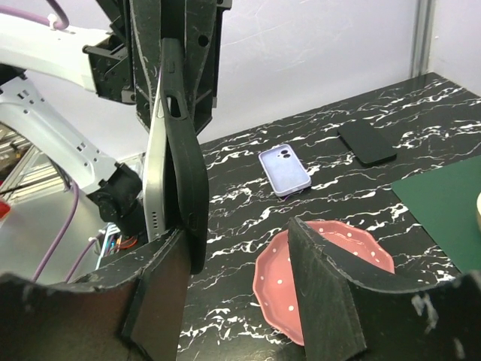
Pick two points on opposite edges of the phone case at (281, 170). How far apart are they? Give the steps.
True size ≈ 7.8 cm
Opposite edges: (267, 177), (300, 162)
Size in the image = √((300 - 267)² + (177 - 162)²) = 36 px
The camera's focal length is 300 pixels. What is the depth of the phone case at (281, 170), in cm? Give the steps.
Depth = focal length × true size / size in the image = 300 × 7.8 / 36 = 65.0 cm
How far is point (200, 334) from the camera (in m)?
0.419
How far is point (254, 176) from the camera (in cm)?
64.6
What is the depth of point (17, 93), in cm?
41.4
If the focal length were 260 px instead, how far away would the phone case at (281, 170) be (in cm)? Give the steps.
Depth = focal length × true size / size in the image = 260 × 7.8 / 36 = 56.3 cm
